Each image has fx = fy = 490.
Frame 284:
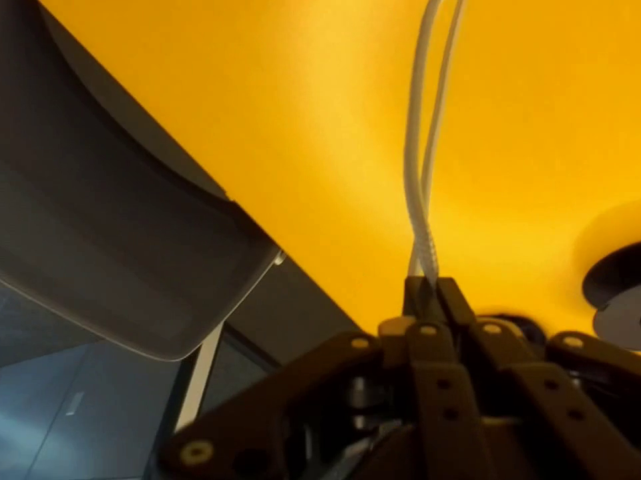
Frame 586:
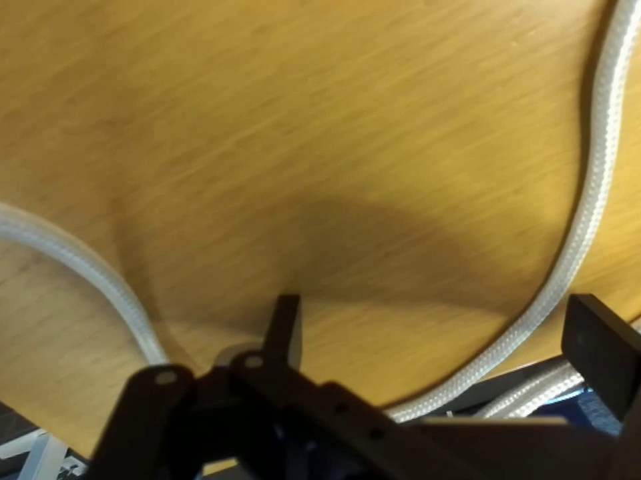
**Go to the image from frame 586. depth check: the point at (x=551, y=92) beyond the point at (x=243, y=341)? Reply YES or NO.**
NO.

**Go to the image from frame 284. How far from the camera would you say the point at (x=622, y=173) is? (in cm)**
52.1 cm.

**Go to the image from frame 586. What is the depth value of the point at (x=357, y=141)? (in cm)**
12.7 cm.

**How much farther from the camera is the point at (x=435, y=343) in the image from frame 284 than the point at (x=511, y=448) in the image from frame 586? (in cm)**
3.3 cm.

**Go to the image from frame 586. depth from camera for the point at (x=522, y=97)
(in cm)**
12.2 cm.

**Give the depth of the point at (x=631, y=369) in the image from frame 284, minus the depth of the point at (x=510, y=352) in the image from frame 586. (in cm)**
-7.0 cm.

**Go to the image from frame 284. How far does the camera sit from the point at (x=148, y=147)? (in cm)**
74.4 cm.

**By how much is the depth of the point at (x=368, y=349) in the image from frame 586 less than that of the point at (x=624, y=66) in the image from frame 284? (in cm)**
26.7 cm.

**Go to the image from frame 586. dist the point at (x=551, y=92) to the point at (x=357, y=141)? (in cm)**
5.1 cm.

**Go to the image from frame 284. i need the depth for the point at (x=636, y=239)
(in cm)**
58.5 cm.

